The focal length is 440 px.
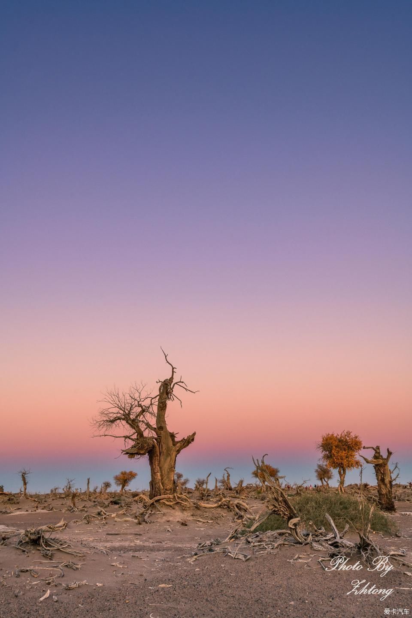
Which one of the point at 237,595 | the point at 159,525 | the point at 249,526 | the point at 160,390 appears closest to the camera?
the point at 237,595

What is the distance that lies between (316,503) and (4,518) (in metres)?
18.4

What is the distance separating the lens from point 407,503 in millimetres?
30828

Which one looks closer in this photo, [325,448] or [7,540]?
[7,540]

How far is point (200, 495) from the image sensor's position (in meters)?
29.6

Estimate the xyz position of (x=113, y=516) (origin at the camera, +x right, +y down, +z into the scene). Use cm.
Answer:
(-459, 1030, 2206)

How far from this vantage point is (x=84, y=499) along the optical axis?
33.2 m

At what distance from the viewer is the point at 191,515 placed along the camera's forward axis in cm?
2312

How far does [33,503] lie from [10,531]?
1721 centimetres

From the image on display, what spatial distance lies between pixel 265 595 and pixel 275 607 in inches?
22.1

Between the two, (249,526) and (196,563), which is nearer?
(196,563)

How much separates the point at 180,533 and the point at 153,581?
10.4 m

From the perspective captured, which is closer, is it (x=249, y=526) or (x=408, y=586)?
(x=408, y=586)

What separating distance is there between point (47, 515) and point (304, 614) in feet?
74.2

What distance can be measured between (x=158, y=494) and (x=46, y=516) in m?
6.89

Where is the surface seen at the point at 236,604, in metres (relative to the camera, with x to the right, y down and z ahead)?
(0.54, 5.17, 7.79)

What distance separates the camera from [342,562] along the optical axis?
9.55m

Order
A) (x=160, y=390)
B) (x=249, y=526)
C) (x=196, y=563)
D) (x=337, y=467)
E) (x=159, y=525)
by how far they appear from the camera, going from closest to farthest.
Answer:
(x=196, y=563) → (x=249, y=526) → (x=159, y=525) → (x=160, y=390) → (x=337, y=467)

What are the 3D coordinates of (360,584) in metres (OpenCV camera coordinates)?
(2.98, 5.32, 8.59)

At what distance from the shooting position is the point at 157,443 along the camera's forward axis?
997 inches

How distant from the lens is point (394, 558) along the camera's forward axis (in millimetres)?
9945

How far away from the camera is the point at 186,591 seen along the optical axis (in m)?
8.41

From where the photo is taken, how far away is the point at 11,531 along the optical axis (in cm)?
1812
